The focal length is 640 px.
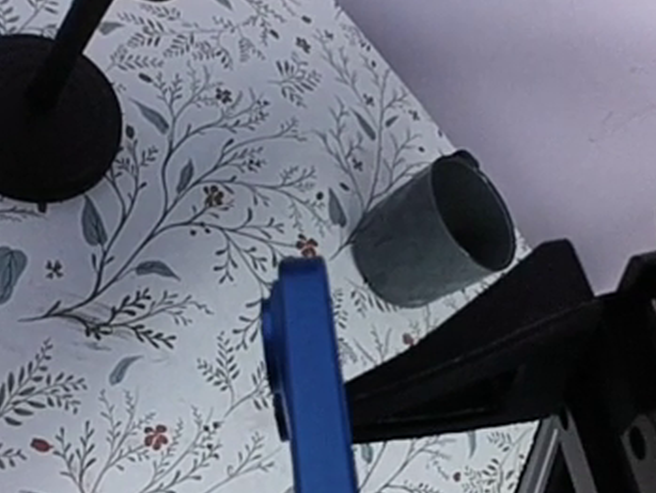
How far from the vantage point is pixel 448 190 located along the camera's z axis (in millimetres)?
465

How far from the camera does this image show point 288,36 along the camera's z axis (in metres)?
0.544

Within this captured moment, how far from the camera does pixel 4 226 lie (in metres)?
0.309

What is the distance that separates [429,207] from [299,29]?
9.66 inches

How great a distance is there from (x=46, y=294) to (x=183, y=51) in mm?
224

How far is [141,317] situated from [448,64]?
44.7cm

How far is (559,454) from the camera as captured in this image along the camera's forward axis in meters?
0.525

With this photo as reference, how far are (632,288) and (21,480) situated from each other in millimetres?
264

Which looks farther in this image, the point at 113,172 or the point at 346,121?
the point at 346,121

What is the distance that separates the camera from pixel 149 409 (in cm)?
31.9

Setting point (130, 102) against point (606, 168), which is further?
point (606, 168)

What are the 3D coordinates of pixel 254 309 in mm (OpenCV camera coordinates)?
(-45, 39, 393)

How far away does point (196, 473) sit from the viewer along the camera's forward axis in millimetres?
319

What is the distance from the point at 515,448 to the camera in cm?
49.6

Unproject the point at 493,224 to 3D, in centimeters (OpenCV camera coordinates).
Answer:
(12.4, -1.7, 46.9)

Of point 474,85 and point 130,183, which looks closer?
point 130,183

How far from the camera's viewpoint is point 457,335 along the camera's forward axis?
0.145 metres

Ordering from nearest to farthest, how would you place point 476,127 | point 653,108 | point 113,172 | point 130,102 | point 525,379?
point 525,379 < point 113,172 < point 130,102 < point 653,108 < point 476,127

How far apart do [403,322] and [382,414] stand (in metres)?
0.328

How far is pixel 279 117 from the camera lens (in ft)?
1.602

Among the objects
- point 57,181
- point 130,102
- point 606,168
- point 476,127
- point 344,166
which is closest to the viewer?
point 57,181

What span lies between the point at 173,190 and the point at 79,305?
0.104 m

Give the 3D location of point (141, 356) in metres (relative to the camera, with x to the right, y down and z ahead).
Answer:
(-0.100, 0.058, 0.330)
